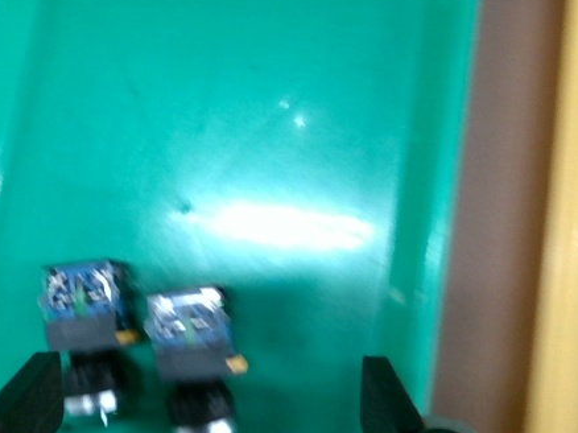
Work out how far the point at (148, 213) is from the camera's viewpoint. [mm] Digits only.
262
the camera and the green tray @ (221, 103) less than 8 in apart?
No
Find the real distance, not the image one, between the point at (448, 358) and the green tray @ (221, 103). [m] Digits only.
0.170
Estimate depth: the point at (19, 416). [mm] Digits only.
120
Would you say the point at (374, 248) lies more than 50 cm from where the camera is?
No
